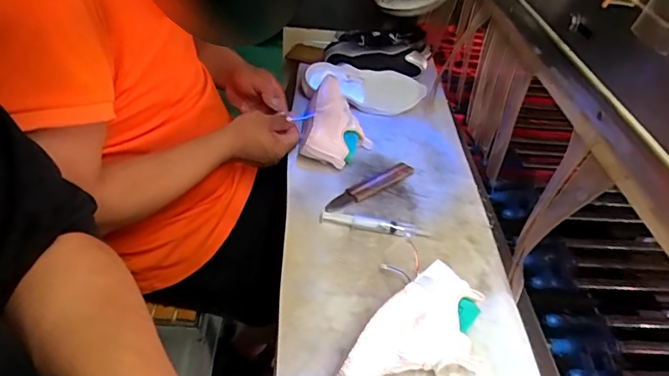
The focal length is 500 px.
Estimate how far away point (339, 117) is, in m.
0.760
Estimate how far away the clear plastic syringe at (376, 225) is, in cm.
66.3
